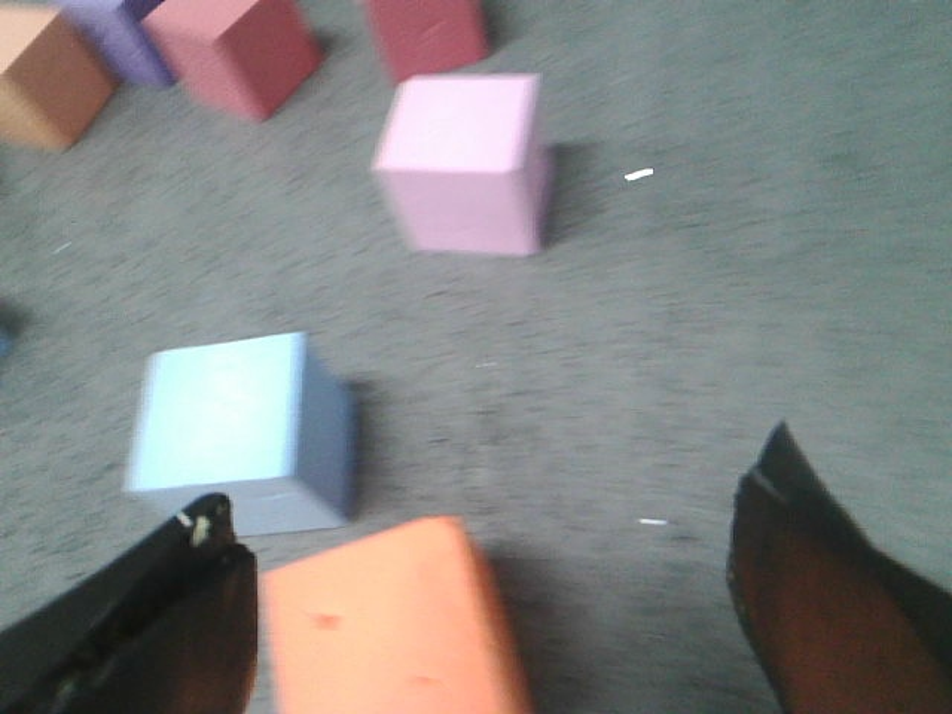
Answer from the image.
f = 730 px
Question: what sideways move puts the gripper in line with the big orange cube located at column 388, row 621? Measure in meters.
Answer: 0.028 metres left, more or less.

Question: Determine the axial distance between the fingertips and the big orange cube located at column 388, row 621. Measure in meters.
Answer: 0.080 metres from the fingertips.

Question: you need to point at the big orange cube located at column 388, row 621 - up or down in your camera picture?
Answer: The gripper should go down.

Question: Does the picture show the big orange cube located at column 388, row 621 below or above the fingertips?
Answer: The big orange cube located at column 388, row 621 appears below the fingertips in the picture.

